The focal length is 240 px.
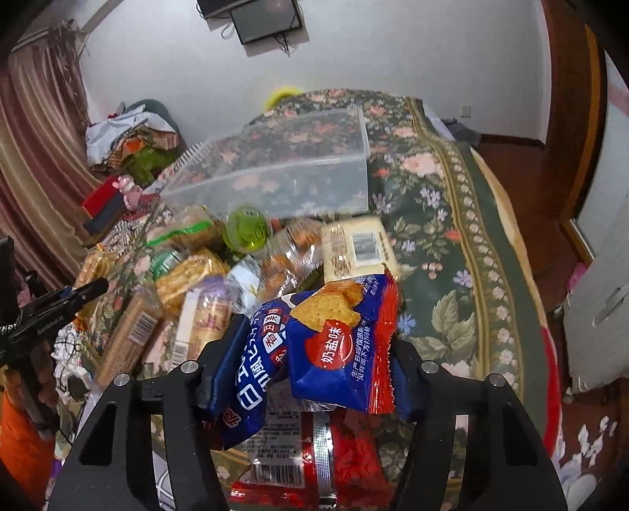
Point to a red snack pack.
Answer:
(315, 460)

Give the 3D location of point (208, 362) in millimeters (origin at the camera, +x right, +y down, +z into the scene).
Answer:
(-36, 37, 77)

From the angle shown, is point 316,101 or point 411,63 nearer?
point 316,101

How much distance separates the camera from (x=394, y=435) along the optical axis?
120mm

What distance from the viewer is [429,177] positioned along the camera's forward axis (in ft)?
0.844

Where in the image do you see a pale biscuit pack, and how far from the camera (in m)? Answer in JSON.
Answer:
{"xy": [358, 252], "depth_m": 0.178}

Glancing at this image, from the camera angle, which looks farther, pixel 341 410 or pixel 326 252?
pixel 326 252

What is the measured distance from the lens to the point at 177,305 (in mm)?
200

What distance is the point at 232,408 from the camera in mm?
74

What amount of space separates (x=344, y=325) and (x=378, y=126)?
589 millimetres

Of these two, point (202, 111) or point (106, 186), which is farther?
point (202, 111)

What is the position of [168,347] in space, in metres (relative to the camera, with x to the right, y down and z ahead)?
(-0.130, 0.081, 0.191)

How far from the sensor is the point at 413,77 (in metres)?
1.138

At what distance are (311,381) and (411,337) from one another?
11.1 centimetres

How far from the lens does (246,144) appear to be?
0.354 meters

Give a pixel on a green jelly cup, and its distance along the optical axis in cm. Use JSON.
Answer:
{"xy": [248, 232], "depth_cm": 24.9}

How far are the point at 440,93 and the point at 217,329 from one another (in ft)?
6.045

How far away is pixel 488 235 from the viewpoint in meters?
0.202

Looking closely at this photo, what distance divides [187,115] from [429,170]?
184.7 cm

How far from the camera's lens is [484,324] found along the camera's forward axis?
0.476ft
